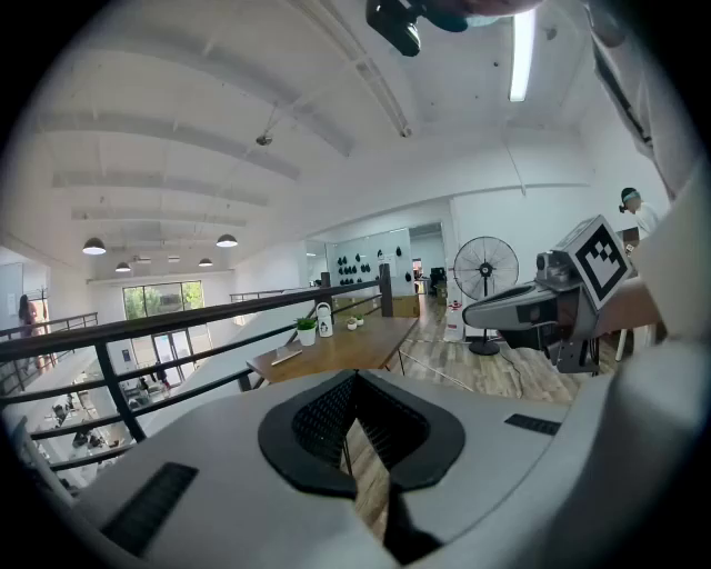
the spot at (x=278, y=176) observed depth (metres) ... 3.3
point-to-point distance the spot at (x=430, y=336)–the spot at (x=278, y=176) (metres) ... 4.8
viewer distance to the spot at (x=342, y=243) (metres) ... 5.5
distance the spot at (x=490, y=386) to the spot at (x=204, y=341) (metres) ... 9.1
foreground pick, the spot at (x=411, y=145) vs the spot at (x=204, y=341) ... spot at (x=411, y=145)
the spot at (x=430, y=336) z-depth (metres) ... 2.8
depth of the spot at (x=490, y=386) (metres) ... 1.2
camera range to the spot at (x=467, y=387) (metres) ... 1.3
